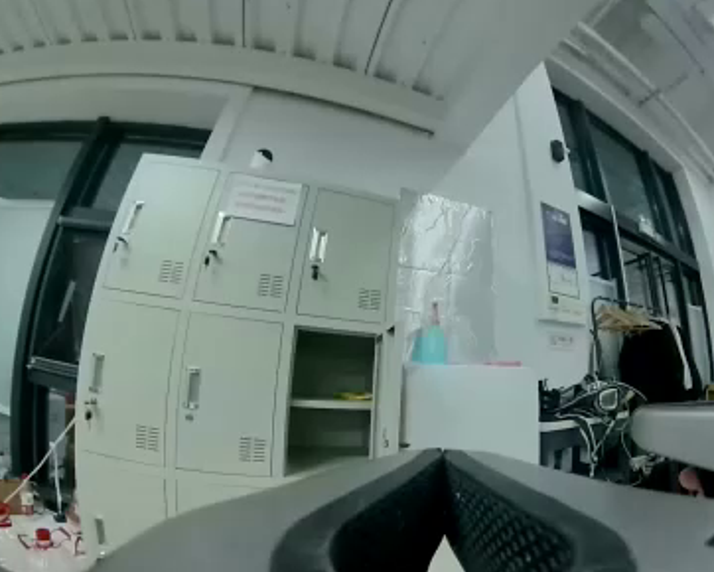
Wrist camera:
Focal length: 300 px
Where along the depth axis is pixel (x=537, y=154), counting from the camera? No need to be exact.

~192 centimeters.

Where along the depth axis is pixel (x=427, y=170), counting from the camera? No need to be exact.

~171 centimeters.

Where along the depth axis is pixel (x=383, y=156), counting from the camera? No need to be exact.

~168 centimeters.

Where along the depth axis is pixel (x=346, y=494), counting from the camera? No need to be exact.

~7 centimeters.

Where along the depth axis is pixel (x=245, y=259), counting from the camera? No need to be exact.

~99 centimeters.

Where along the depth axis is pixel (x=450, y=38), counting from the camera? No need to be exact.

~129 centimeters.

